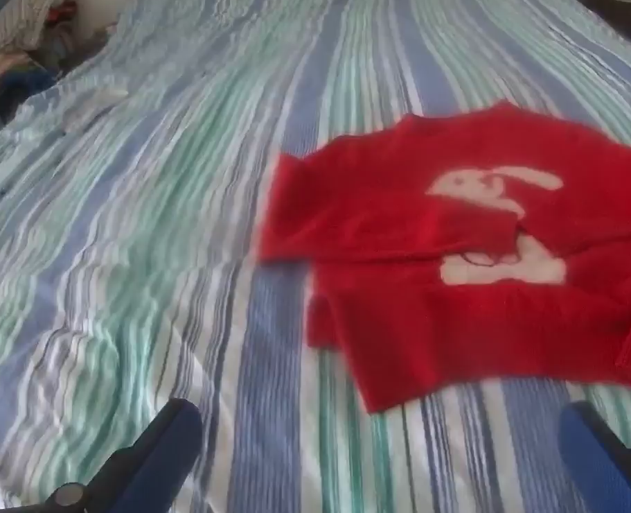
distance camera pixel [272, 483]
267 mm

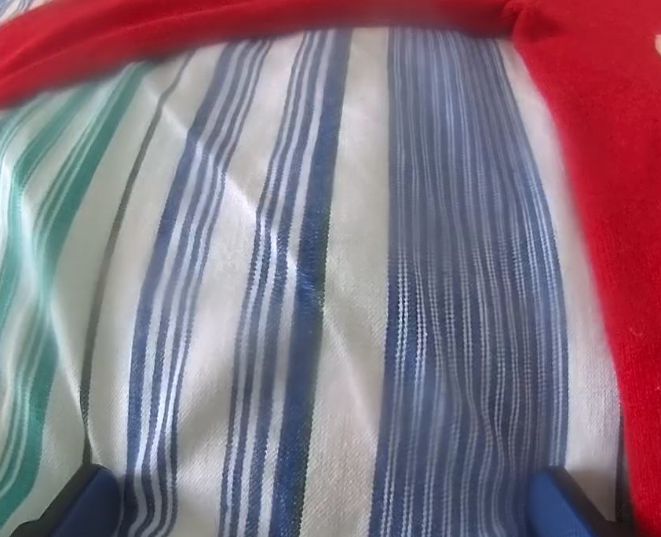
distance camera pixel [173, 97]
150 mm

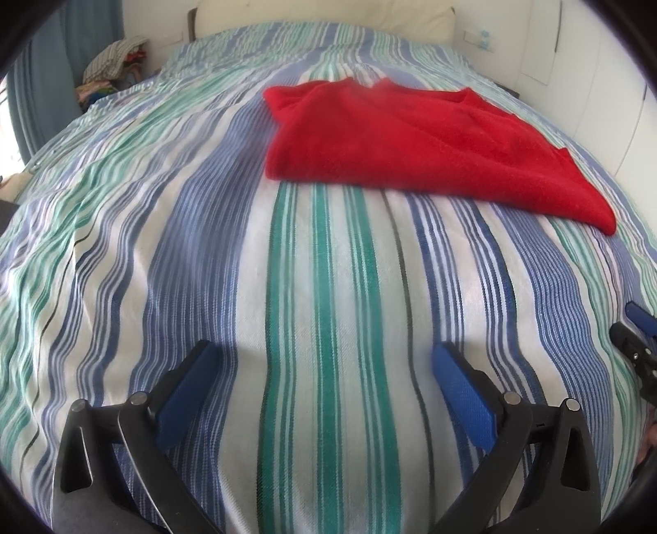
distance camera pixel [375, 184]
140 mm

